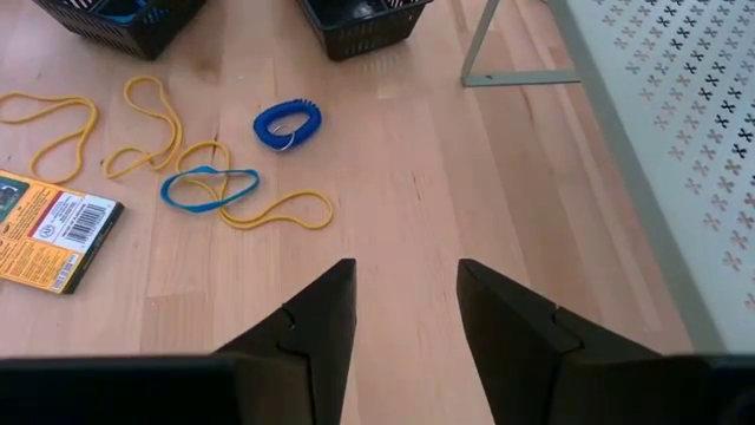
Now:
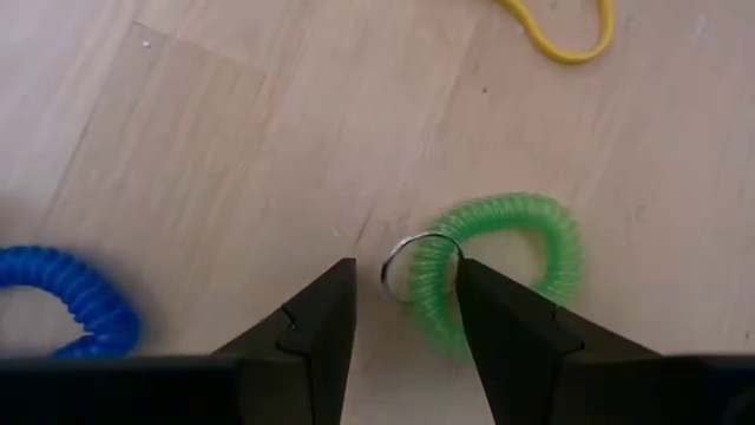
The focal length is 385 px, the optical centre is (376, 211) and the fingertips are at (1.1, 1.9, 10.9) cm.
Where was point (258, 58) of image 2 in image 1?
[199, 287]
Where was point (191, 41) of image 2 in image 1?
[171, 294]
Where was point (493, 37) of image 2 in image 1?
[287, 232]
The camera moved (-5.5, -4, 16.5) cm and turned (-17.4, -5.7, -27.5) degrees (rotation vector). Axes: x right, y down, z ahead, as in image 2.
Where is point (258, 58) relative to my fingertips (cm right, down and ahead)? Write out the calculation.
Same point in image 1: (199, 287)
Lens distortion: small, but the point shifts too little to triangulate reliably
Depth by eye ≈ 11.0 cm
Right of the camera = (x − centre x) × depth / focal length = (258 − 376) × 11.0 / 385 = -3.4 cm
Down from the camera = (y − centre y) × depth / focal length = (58 − 211) × 11.0 / 385 = -4.4 cm
Offset = (right, down, depth) − fingertips = (-3.4, -4.4, 11.0) − (1.1, 1.9, 10.9) = (-4.5, -6.3, 0.1) cm
Between the fingers? no
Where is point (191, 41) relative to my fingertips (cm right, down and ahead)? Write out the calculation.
Same point in image 1: (171, 294)
Lens distortion: small
With the camera's turn undone = (171, 294) rotated by (17.4, 5.7, 27.5) degrees = (226, 87)
Shift in y = 87 − 41 = 46 px
Pixels from centre = 87 − 211 = -124 px
Depth = (focal length × move down − pixels from centre × move ahead) / shift = (385 × (-4) − (-124) × 16.5) / 46 = (-1540 − (-2046)) / 46 = 506 / 46 = 11.0 cm
Right of the camera = (x − centre x) × depth / focal length = (191 − 376) × 11.0 / 385 = -5.3 cm
Down from the camera = (y − centre y) × depth / focal length = (41 − 211) × 11.0 / 385 = -4.9 cm
Offset = (right, down, depth) − fingertips = (-5.3, -4.9, 11.0) − (1.1, 1.9, 10.9) = (-6.4, -6.8, 0.1) cm
Between the fingers? no
